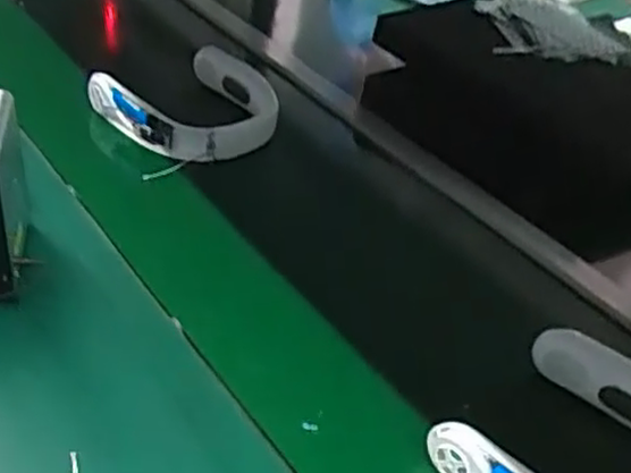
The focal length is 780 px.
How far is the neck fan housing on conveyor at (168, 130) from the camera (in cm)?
96.8
